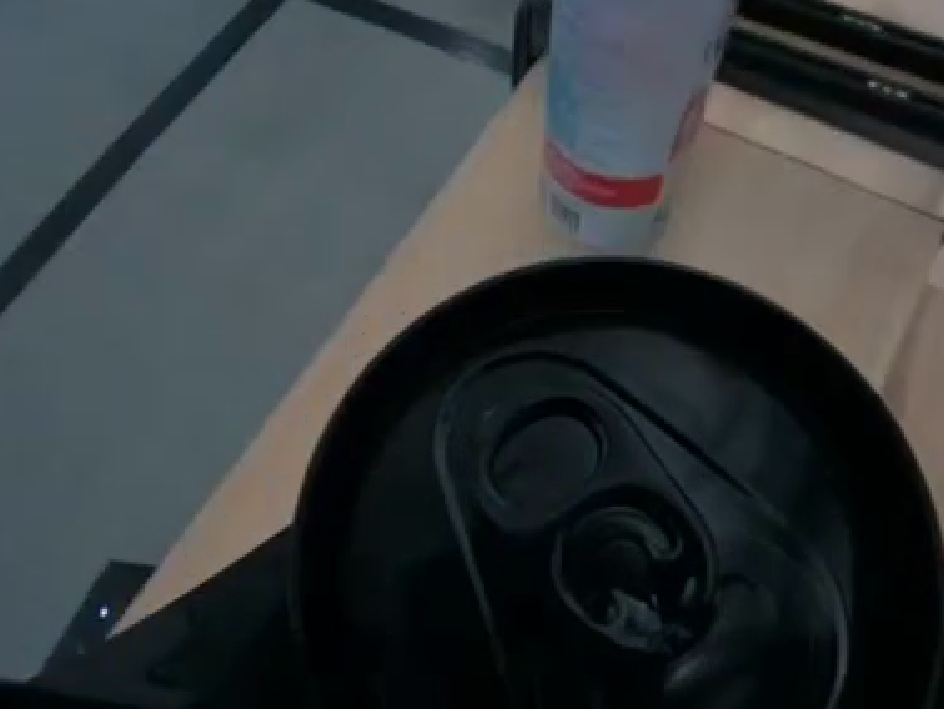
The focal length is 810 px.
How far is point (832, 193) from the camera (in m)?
0.345
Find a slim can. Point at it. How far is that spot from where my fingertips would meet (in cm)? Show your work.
Where the fingertips would meet: at (584, 554), depth ~ 11.0 cm
Slim can: at (640, 21), depth ~ 23.3 cm
Forward = object depth - fingertip depth = 23.3 - 11.0 = 12.3 cm
Right of the fingertips ~ 2.8 cm
Down from the fingertips ~ -13.3 cm
Distance = sqrt(forward**2 + right**2 + down**2) = sqrt(12.3**2 + 2.8**2 + (-13.3)**2) = 18.3 cm
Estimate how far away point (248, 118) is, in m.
1.627
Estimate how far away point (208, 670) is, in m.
0.062
